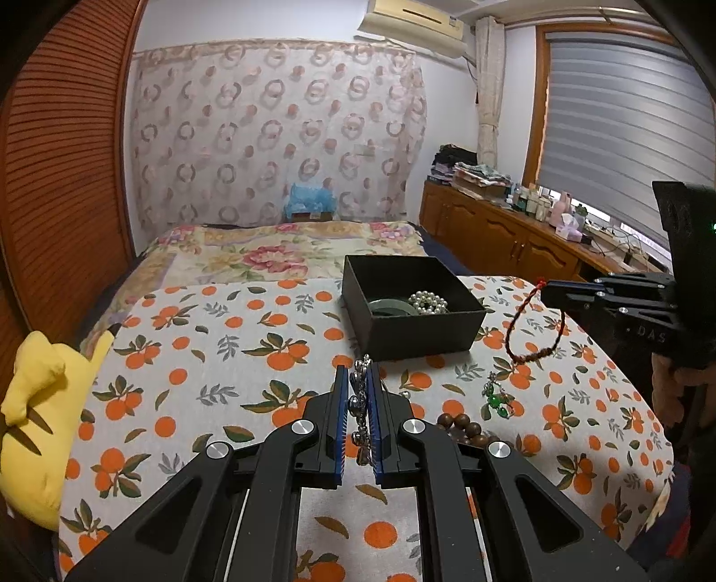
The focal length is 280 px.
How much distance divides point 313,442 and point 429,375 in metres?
0.205

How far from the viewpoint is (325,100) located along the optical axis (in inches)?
63.72

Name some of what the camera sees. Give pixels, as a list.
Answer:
- red braided cord bracelet (533, 331)

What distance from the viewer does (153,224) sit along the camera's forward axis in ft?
5.451

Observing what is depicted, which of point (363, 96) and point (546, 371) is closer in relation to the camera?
point (546, 371)

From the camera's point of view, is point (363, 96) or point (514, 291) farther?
point (363, 96)

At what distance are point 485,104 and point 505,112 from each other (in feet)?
0.586

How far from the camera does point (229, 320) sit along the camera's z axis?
296mm

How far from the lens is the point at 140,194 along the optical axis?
1.498m

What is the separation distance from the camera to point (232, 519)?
52 mm

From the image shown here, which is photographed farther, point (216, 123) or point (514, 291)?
point (216, 123)

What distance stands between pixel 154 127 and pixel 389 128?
5.986 ft

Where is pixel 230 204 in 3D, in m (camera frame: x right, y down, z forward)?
(-0.964, -0.757, 1.827)

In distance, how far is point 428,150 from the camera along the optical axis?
2043mm

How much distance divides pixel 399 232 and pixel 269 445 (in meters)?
1.502

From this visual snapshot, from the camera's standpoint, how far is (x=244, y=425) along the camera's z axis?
0.192 m

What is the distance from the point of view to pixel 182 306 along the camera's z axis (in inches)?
11.98

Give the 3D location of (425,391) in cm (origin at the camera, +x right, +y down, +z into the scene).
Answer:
(6.3, 8.2, 24.4)
